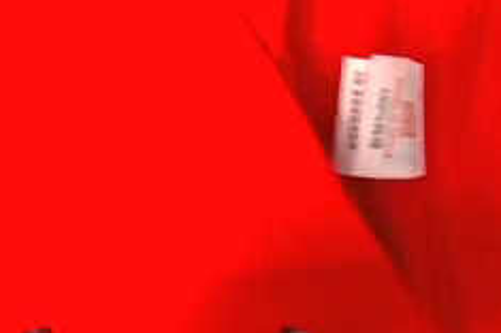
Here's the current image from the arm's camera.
Prompt: Is the label at pixel (x=378, y=127) too wide for the jaws at an opening of 4.2 centimeters?
[A] Yes
[B] No
Response: B

Prompt: To be centred horizontally in the shot, must the label at pixel (x=378, y=127) move to the right or to the left?
[A] left
[B] right
Response: A

